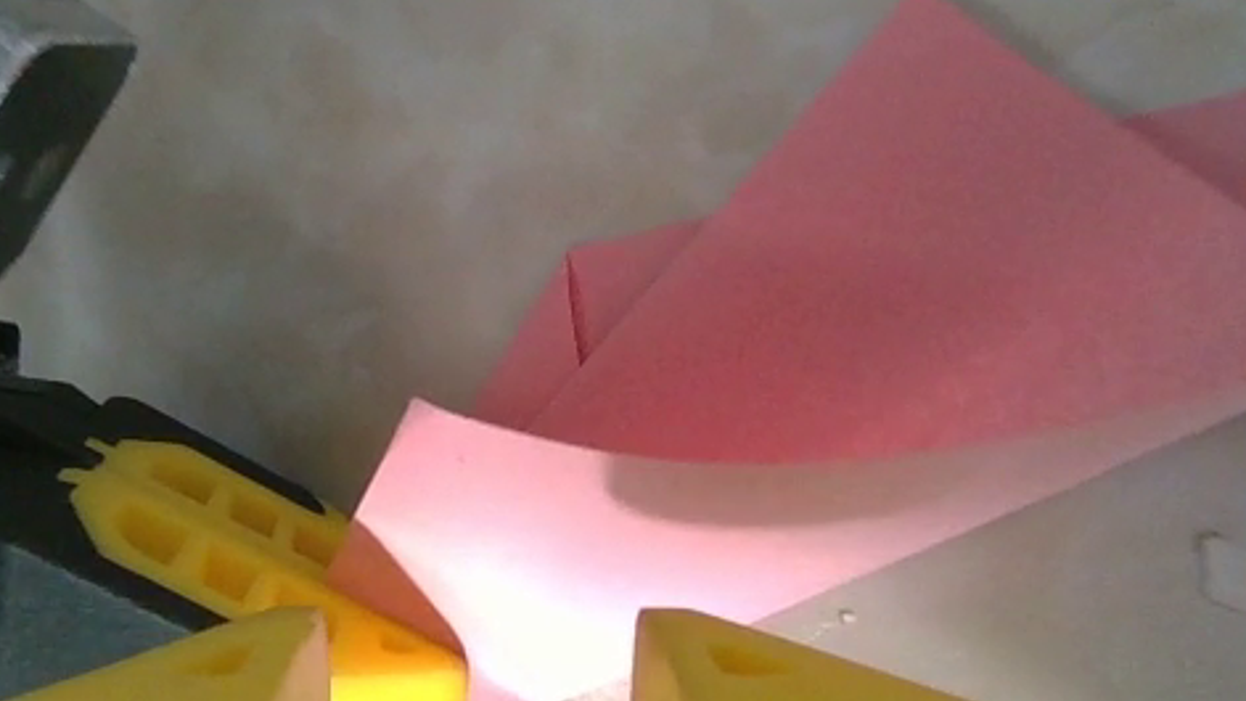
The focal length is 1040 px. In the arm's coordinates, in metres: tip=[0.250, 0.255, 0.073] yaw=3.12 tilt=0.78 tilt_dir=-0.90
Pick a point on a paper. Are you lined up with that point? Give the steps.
Paper: at (980, 289)
Where the gripper would land, going straight down: (705, 569)
Error right in the image ~ 0.035 m
Error up in the image ~ 0.037 m
Image right, in the arm's axes = (cos(yaw), sin(yaw)) = (cos(3.12), sin(3.12)) = (-1.000, 0.022)
Image up, in the arm's axes = (-sin(yaw), cos(yaw)) = (-0.022, -1.000)
Move = error right * image right + error up * image up = 0.035 * (-1.000, 0.022) + 0.037 * (-0.022, -1.000) = (-0.036, -0.036) m
Target = tip + move = (0.250, 0.255) + (-0.036, -0.036) = (0.214, 0.219) m
Length of the move = sqrt((-0.036)**2 + (-0.036)**2) = 0.051 m
Lined up (within 0.02 m)? 0.051 >= 0.02, so no
